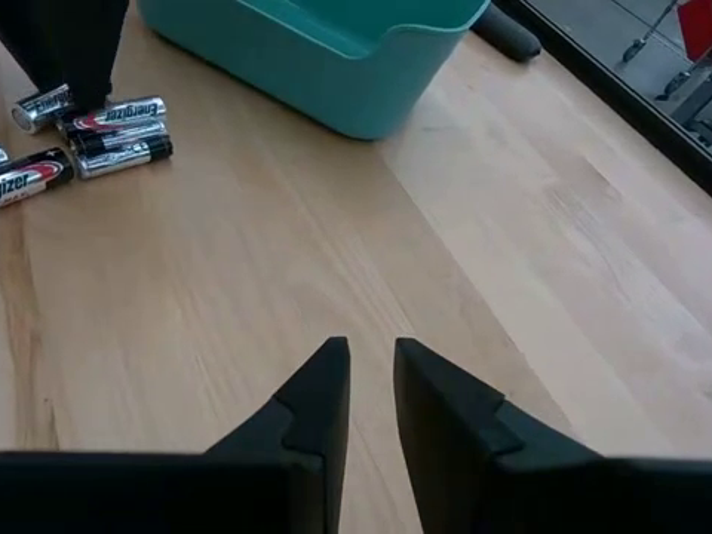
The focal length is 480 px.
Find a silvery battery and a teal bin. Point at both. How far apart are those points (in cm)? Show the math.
Silvery battery: pixel (36, 111), depth ≈ 21.2 cm
Teal bin: pixel (343, 57), depth ≈ 24.4 cm
Offset in the image plane ≈ 14.3 cm
Depth offset = 24.4 − 21.2 = 3.2 cm
Straight-line distance = √(offset in the image plane² + depth offset²) = √(14.3² + 3.2²) = 14.7 cm
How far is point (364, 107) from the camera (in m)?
0.27
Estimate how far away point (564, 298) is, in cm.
25.9
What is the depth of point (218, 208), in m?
0.22
